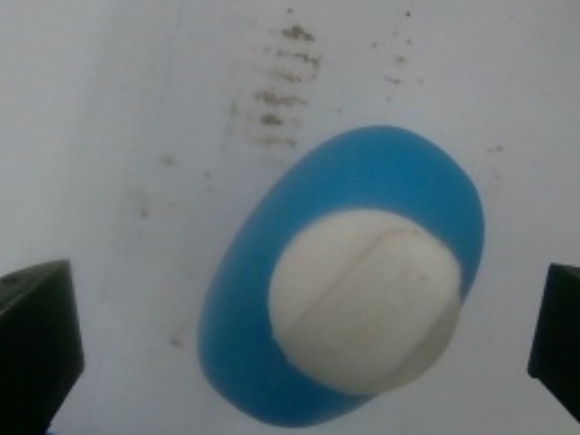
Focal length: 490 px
Measured across, the white cap at (365, 300) comes to 1.2in.
From where the picture was taken, the white cap at (365, 300) is about 3.0in away.
